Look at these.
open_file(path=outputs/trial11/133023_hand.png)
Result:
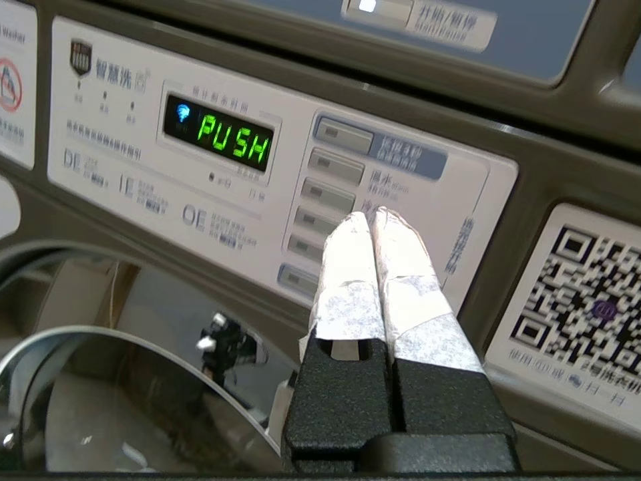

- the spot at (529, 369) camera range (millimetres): 207
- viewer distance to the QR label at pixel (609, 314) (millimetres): 187
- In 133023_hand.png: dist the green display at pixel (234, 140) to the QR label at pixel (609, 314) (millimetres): 201
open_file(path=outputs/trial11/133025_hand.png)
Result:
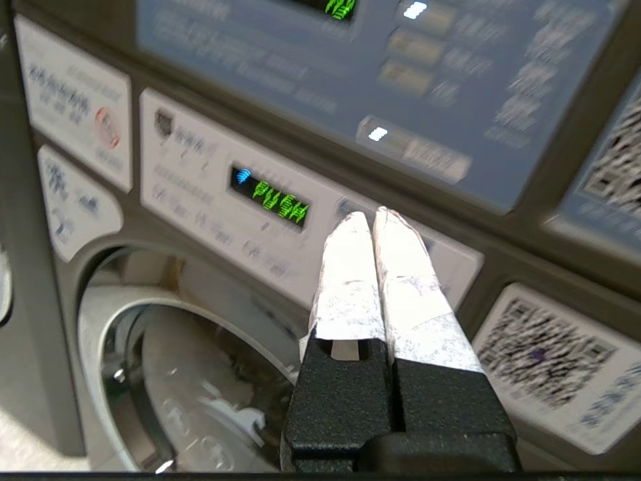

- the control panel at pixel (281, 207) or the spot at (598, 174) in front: spot at (598, 174)
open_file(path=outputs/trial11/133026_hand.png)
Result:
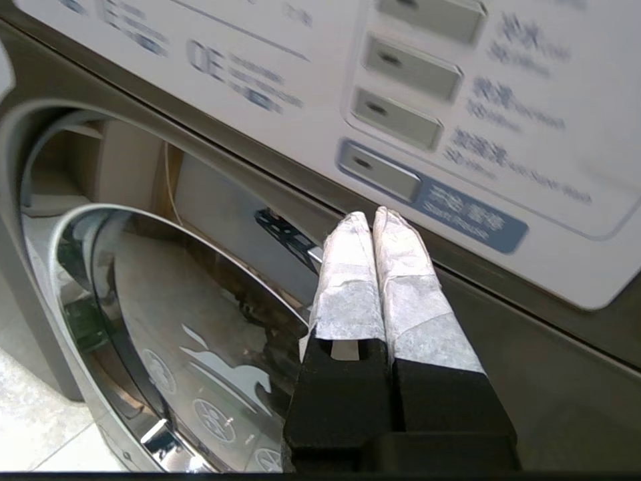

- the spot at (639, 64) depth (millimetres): 94
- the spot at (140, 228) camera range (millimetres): 352
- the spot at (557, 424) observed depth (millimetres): 173
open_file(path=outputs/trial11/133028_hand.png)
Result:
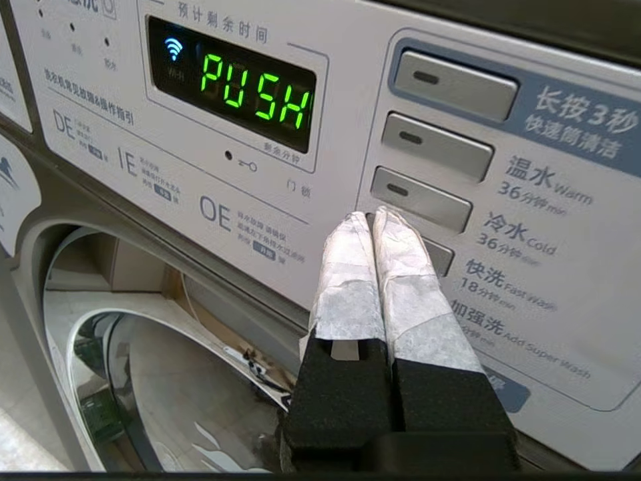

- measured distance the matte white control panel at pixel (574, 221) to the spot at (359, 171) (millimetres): 57
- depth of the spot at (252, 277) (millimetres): 180
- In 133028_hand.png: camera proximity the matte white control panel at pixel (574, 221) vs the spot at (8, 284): matte white control panel at pixel (574, 221)
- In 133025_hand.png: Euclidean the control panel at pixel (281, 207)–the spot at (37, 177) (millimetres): 461
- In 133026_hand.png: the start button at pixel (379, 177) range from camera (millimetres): 149
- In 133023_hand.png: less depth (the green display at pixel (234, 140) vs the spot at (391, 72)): spot at (391, 72)
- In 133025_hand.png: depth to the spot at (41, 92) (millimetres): 435
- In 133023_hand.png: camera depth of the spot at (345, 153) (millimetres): 210
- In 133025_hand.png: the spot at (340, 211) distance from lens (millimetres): 288
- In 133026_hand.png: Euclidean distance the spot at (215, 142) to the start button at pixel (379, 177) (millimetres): 79
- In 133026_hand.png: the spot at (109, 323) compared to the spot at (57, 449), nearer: spot at (109, 323)
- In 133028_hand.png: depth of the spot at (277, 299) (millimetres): 180
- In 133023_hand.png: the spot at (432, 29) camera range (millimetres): 179
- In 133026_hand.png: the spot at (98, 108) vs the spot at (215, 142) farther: spot at (98, 108)
